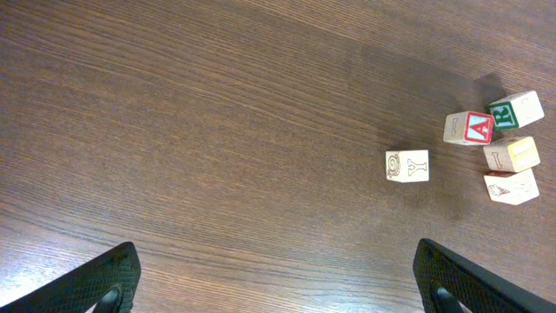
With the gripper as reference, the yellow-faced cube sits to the right.
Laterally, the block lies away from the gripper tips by 20 centimetres right.
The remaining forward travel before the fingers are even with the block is 19 centimetres.
